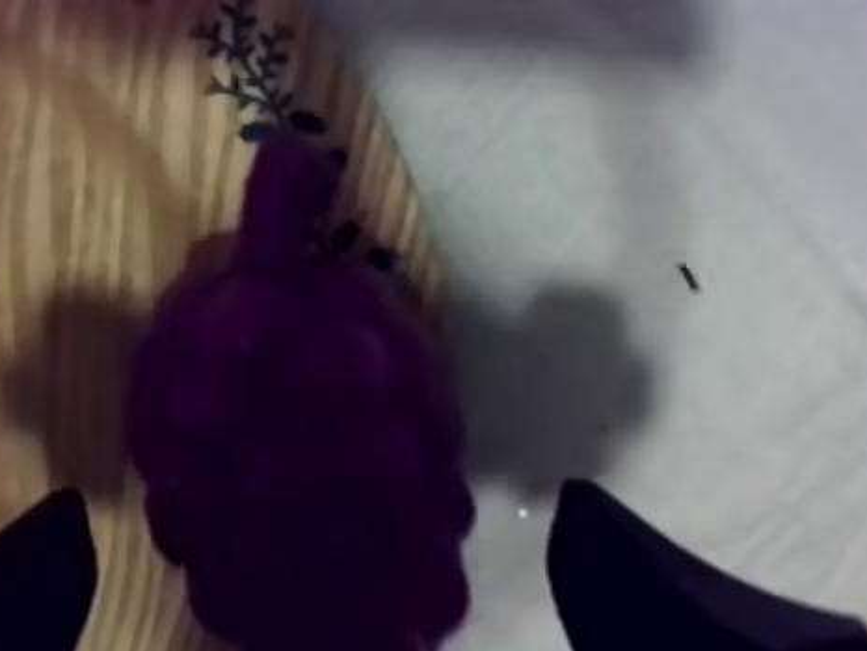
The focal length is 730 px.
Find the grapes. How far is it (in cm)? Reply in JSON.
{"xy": [300, 447], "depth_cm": 11.0}
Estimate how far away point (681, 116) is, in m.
0.153
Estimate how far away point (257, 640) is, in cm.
12.0
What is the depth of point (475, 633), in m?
0.183
